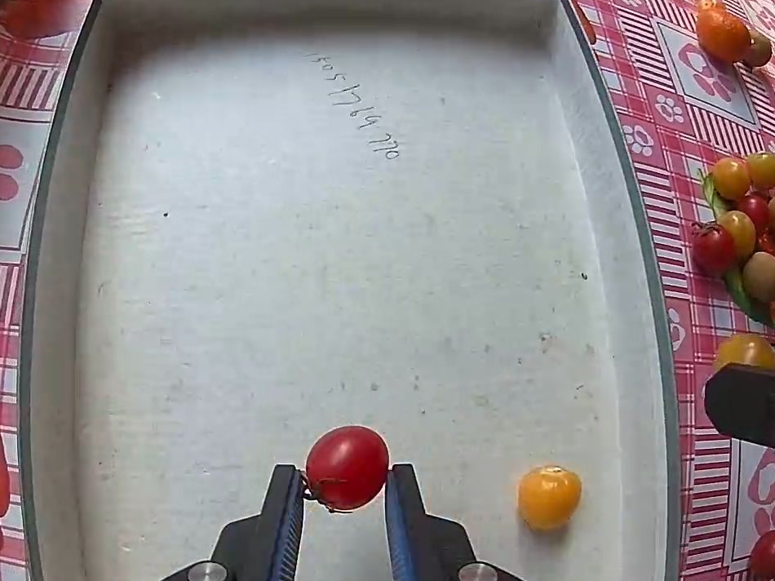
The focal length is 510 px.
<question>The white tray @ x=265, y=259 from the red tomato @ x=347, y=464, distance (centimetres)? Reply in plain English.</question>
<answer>The distance of the white tray @ x=265, y=259 from the red tomato @ x=347, y=464 is about 8.5 cm.</answer>
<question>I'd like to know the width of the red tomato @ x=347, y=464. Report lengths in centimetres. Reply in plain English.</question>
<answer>The real-world width of the red tomato @ x=347, y=464 is close to 1.9 cm.</answer>
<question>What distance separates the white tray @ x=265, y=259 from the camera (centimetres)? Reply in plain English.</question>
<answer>The camera is separated from the white tray @ x=265, y=259 by 17.1 cm.</answer>
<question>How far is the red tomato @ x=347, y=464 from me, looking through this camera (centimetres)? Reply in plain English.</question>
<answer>Relative to the camera, the red tomato @ x=347, y=464 sits at a depth of 11.4 cm.</answer>
